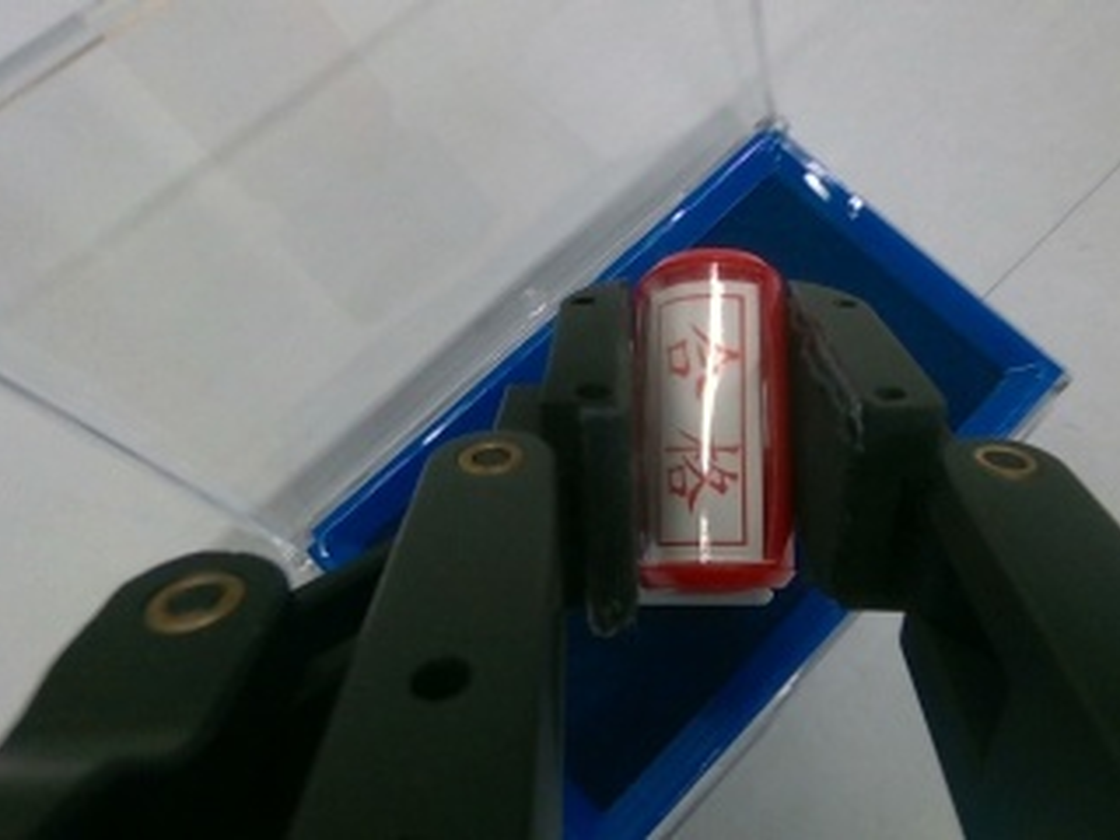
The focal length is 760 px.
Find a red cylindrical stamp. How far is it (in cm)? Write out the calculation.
Position in the image: (708, 299)
Edge pixels: (708, 249), (717, 589)
Size in pixels = √((717 - 708)² + (589 - 249)²) = 340 px
Physical size ≈ 4.7 cm
Distance = focal length · physical size / size in pixels = 760 · 4.7 / 340 = 10.5 cm
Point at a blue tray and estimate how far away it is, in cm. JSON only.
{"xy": [673, 691], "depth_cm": 13.8}
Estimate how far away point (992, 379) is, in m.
0.154
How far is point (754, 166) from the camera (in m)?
0.165
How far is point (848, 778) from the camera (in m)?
0.148
